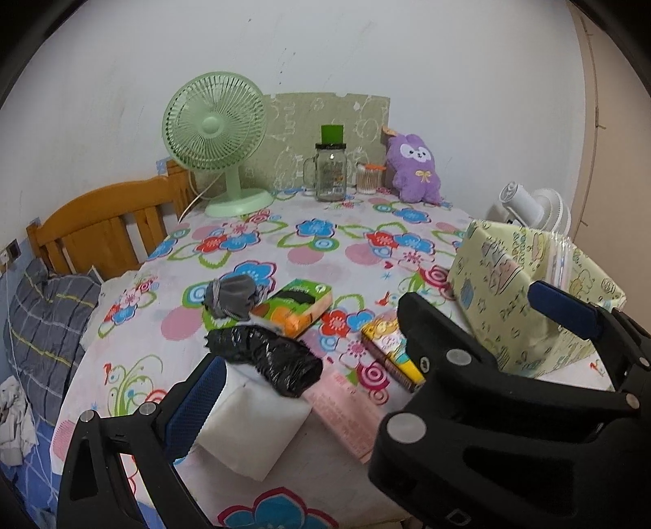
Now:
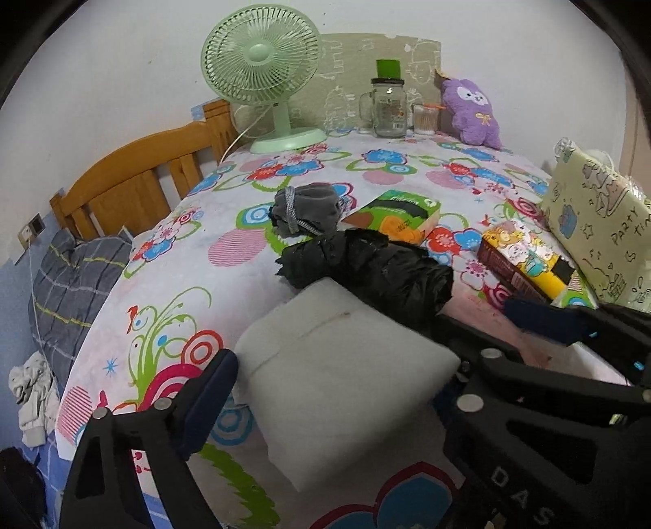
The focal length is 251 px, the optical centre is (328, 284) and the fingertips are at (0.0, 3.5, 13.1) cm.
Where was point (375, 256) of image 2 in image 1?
[263, 346]
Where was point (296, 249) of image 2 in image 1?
[217, 333]
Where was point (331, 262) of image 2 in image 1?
[238, 346]
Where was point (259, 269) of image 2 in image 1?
[195, 346]
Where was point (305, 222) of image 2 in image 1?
[227, 310]
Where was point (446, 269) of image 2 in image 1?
[314, 359]
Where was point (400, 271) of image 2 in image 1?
[281, 357]
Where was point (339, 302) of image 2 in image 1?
[241, 379]
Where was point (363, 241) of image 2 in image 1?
[258, 333]
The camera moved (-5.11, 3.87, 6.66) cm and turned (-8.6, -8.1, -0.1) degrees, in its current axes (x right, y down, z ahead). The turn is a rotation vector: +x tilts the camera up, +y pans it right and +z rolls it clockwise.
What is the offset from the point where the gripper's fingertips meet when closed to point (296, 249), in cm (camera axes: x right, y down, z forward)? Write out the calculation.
In image 1: (217, 333)
Lens distortion: too large to triangulate
Depth ≈ 14.7 cm
Right of the camera = (x − centre x) × depth ÷ focal length = (296 − 328) × 14.7 ÷ 251 = -1.9 cm
Down from the camera = (y − centre y) × depth ÷ focal length = (249 − 284) × 14.7 ÷ 251 = -2.0 cm
From the fingertips = (right, down, depth) − fingertips = (-1.9, -2.0, 14.7) − (0.0, 3.5, 13.1) = (-1.9, -5.5, 1.6) cm
Is that point where the fingertips would close? no
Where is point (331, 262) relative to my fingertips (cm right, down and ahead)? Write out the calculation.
In image 1: (238, 346)
Lens distortion: too large to triangulate
Depth ≈ 13.6 cm
Right of the camera = (x − centre x) × depth ÷ focal length = (331 − 328) × 13.6 ÷ 251 = 0.2 cm
Down from the camera = (y − centre y) × depth ÷ focal length = (262 − 284) × 13.6 ÷ 251 = -1.2 cm
From the fingertips = (right, down, depth) − fingertips = (0.2, -1.2, 13.6) − (0.0, 3.5, 13.1) = (0.2, -4.7, 0.5) cm
Is that point where the fingertips would close? no
